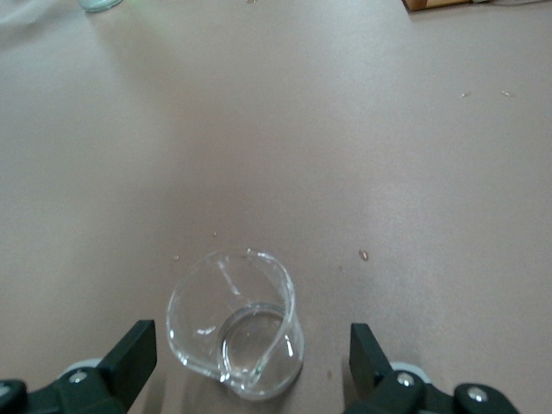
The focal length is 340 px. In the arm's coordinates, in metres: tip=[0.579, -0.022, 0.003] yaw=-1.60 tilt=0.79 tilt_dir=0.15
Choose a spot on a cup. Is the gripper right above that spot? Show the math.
Cup: pixel (235, 323)
Spot straight below the gripper: (260, 335)
Gap right in the picture ≈ -0.014 m
Gap up in the picture ≈ 0.008 m
Picture right, in the arm's axes = (cos(yaw), sin(yaw)) = (cos(-1.60), sin(-1.60)) = (-0.029, -1.000)
Picture up, in the arm's axes = (-sin(yaw), cos(yaw)) = (1.000, -0.029)
Move = gap right * picture right + gap up * picture up = -0.014 * (-0.029, -1.000) + 0.008 * (1.000, -0.029) = (0.008, 0.014) m
Goal = tip + move = (0.579, -0.022) + (0.008, 0.014) = (0.587, -0.008) m
Distance to move = sqrt(0.008^2 + 0.014^2) = 0.016 m
Lined up (within 0.02 m)? 0.016 < 0.02, so yes
